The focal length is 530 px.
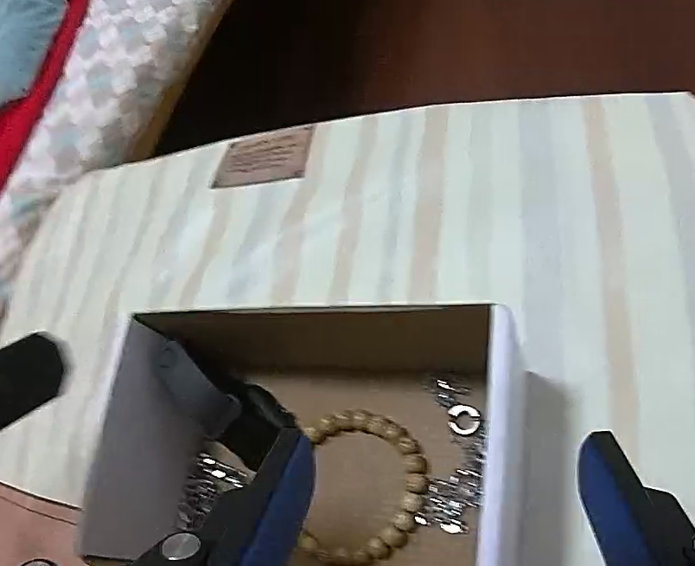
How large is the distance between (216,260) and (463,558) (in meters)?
0.23

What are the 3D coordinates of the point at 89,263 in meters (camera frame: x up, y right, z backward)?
(0.017, -0.213, -0.402)

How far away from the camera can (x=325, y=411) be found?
259mm

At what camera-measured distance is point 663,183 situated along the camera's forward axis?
0.24 m

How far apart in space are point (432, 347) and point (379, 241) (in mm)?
95

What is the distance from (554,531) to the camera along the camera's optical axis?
0.631 feet

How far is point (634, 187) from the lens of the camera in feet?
0.80

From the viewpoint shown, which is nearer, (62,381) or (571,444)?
(62,381)

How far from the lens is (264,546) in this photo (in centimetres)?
8.2

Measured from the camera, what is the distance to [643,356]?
8.23 inches

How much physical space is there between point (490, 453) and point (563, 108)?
0.22 metres

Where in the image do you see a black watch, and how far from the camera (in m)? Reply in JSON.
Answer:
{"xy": [225, 396], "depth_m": 0.231}

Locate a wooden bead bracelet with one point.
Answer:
(363, 487)

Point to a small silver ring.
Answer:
(464, 420)

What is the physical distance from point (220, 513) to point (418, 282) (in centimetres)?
20.2

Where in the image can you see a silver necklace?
(458, 496)

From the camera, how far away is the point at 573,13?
3.209 ft

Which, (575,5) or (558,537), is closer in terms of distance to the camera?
(558,537)

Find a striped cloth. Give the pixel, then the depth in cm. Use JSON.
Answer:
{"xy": [579, 236], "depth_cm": 24.7}

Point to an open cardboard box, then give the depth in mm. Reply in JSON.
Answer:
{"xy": [501, 461], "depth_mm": 150}

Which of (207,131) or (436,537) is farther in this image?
(207,131)

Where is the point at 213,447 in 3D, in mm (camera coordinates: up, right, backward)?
(-87, -75, -275)

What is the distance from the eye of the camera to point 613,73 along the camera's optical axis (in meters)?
0.86
